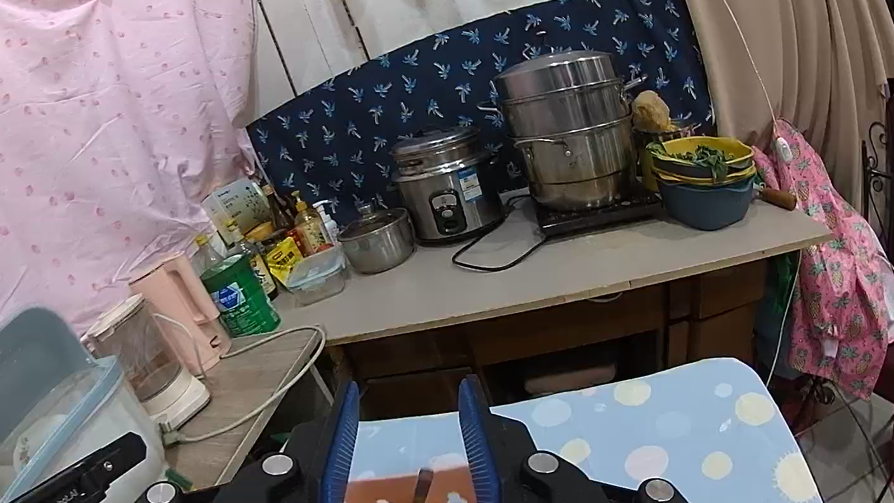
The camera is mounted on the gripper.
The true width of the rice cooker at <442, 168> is 0.22 m.
